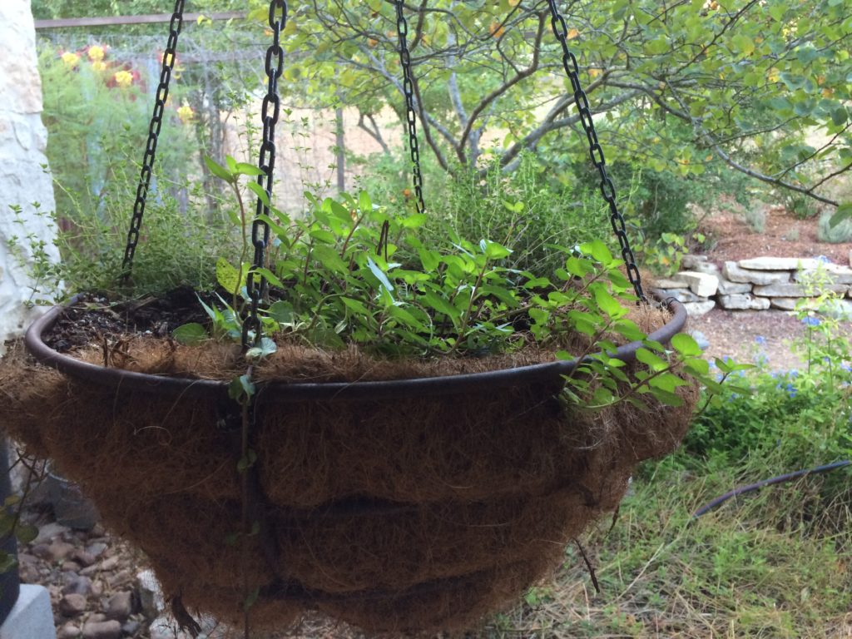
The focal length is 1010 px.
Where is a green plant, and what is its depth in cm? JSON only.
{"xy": [439, 295], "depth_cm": 68.8}
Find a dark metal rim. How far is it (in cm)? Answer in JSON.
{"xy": [320, 391], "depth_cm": 58.3}
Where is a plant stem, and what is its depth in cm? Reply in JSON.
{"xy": [245, 245], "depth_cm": 70.9}
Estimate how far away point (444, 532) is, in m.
0.667
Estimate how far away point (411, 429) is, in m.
0.610
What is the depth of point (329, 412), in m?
0.606
